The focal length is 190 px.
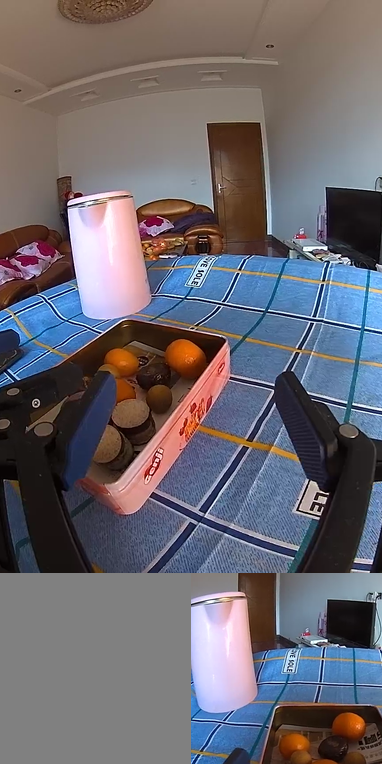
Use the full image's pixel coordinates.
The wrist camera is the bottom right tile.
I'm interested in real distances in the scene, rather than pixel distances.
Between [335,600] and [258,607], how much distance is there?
2.659 metres

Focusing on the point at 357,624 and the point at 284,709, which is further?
the point at 357,624

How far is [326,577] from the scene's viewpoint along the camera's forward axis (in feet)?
7.894

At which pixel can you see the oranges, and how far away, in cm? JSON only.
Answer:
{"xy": [349, 726], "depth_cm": 22.8}

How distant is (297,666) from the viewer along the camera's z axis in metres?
0.467

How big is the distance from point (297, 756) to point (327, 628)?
2197mm

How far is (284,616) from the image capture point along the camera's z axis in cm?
418.8

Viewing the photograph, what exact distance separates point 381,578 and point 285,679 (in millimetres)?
1642

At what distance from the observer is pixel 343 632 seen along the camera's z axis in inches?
76.61

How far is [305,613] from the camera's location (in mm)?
3153

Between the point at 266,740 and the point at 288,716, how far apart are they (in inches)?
3.15

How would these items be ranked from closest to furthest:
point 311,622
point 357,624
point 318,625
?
point 357,624, point 318,625, point 311,622

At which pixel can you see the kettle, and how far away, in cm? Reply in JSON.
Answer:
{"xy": [220, 651], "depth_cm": 32.1}

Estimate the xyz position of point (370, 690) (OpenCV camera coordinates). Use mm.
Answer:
(181, 46, 384)

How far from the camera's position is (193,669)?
1.107 ft

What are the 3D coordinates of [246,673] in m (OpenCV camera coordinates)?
(-0.079, 0.009, 0.371)

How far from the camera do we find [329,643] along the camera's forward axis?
2.115 meters

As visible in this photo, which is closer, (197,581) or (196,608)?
(196,608)

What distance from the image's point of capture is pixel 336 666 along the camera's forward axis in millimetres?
449
